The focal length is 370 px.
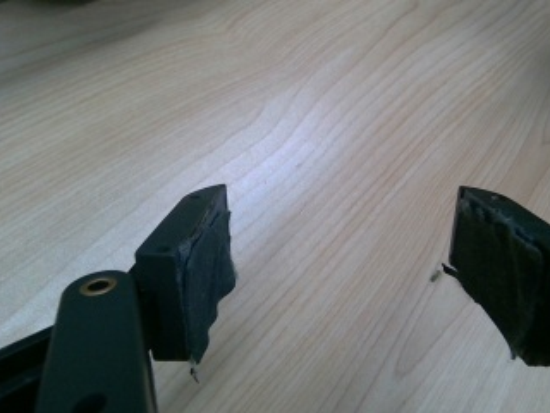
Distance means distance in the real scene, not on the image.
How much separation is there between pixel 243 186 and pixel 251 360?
73 mm

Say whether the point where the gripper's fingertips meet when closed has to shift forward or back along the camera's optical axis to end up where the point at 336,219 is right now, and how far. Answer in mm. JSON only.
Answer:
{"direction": "forward", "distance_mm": 65}

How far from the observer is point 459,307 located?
17.2cm

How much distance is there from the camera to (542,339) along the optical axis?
7.0 cm

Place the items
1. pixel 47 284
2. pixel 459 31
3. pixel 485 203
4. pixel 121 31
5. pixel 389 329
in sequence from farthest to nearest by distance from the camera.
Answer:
pixel 459 31
pixel 121 31
pixel 389 329
pixel 47 284
pixel 485 203

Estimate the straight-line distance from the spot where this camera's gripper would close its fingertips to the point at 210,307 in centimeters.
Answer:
4.6

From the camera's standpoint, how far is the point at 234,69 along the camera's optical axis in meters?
0.20

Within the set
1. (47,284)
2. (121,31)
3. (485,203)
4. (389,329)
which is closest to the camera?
(485,203)

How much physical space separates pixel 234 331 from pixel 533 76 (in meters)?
0.27

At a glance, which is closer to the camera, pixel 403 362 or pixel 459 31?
pixel 403 362

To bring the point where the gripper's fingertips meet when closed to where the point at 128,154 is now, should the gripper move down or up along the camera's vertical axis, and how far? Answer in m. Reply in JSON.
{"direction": "up", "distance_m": 0.024}

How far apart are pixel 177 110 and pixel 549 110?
247 millimetres

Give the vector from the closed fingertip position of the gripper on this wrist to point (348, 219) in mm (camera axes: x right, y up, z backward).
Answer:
(16, -4, -66)

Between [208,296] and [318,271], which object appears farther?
[318,271]

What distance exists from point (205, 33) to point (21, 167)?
0.358 feet

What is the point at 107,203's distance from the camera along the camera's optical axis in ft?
0.51

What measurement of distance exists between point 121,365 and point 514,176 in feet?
0.77

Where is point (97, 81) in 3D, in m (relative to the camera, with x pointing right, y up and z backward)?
(-0.080, 0.057, -0.175)

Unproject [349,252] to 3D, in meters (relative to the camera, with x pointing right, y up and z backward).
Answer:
(0.035, -0.021, -0.170)

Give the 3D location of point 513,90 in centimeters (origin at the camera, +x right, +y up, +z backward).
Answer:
(16.5, 8.0, -24.4)

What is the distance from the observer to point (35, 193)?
15.1cm

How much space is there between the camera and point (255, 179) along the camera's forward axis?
17.4cm

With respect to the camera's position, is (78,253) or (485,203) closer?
(485,203)

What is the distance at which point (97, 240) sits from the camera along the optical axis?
0.488 ft

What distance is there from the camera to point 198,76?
0.19 m

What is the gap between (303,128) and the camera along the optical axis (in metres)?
0.19

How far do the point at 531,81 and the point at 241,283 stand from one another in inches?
9.98
